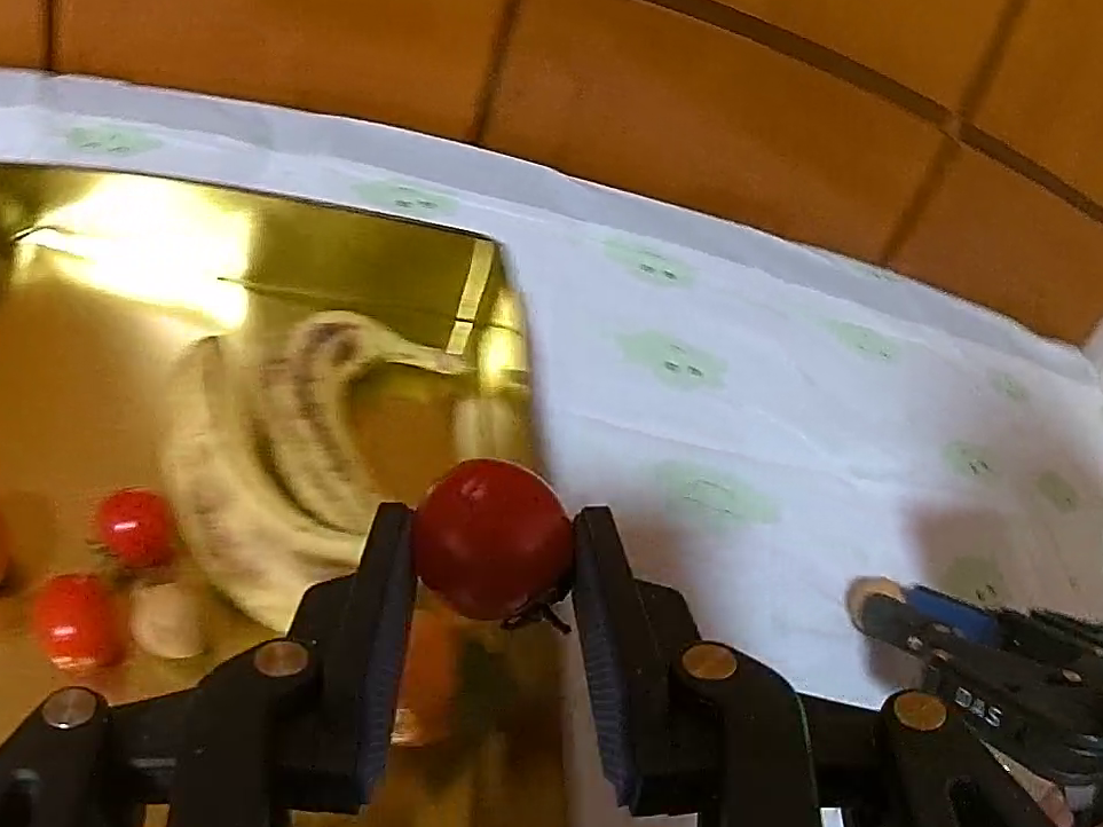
(1) Which image half, left or right, should the arm drop a lid in so it is on the other side from the pale round fruit at x=171, y=621?
Solution: right
(2) Suppose someone stood far beyond both objects, looking straight back toward the camera. Which would be farther from them, the pale round fruit at x=171, y=621 or the red tomato at x=491, y=535?
Solution: the red tomato
(3) Swinging the camera to the left, is the pale round fruit at x=171, y=621 lost from view earlier or later than the middle of the current shot?
Solution: later
(4) Towing the pale round fruit at x=171, y=621 and the red tomato at x=491, y=535 away from the lens together, is the pale round fruit at x=171, y=621 the trailing one?
Solution: no
